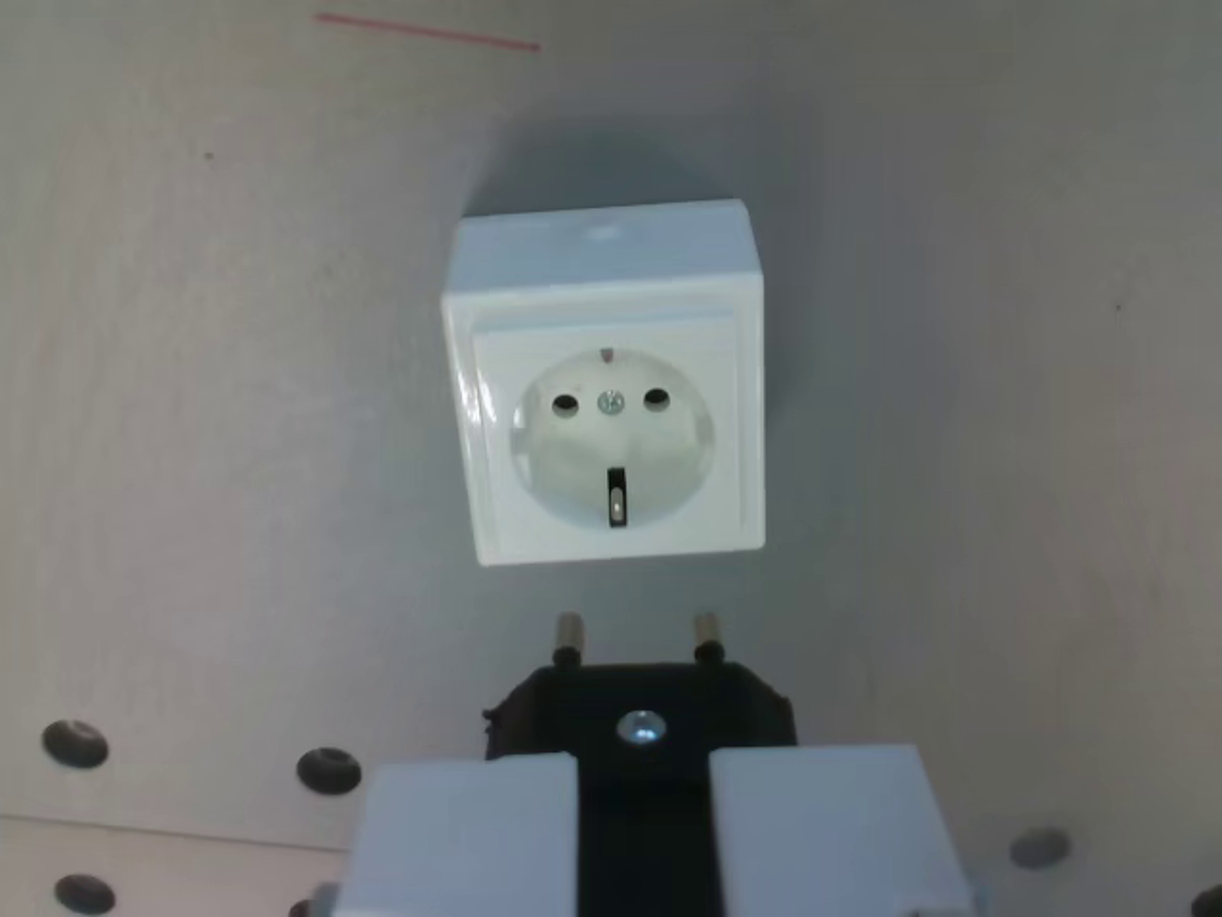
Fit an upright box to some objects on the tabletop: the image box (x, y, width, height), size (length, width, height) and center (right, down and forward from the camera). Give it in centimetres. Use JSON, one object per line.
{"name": "white power socket", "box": [443, 201, 321, 364], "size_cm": [6.1, 5.9, 4.8], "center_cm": [0.0, -1.8, 24.5]}

